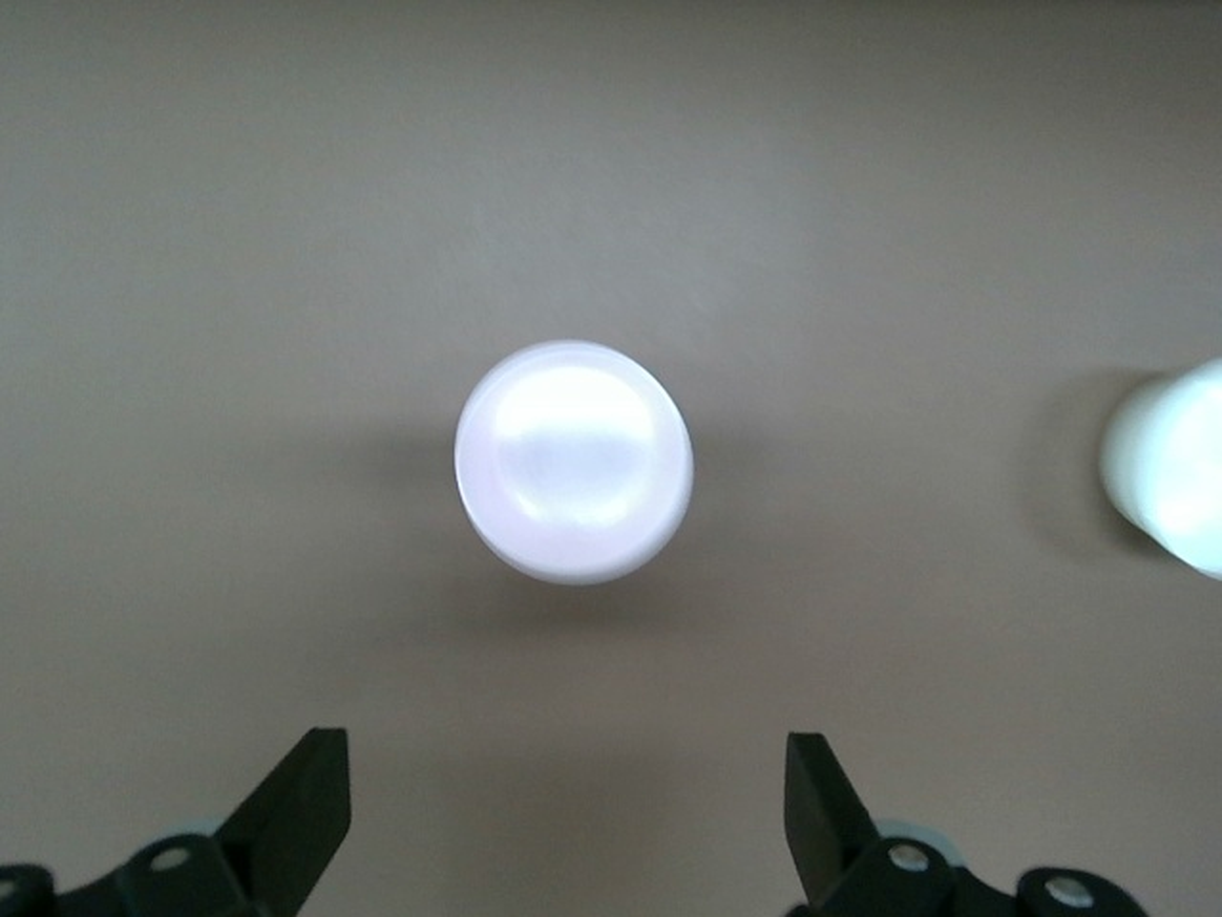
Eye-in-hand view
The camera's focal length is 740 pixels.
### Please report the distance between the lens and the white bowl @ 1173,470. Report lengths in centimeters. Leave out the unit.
40.1

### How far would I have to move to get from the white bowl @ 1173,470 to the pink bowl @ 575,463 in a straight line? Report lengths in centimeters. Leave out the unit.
32.7

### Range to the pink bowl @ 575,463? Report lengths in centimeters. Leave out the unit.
41.4

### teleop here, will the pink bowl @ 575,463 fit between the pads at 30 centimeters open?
Yes.

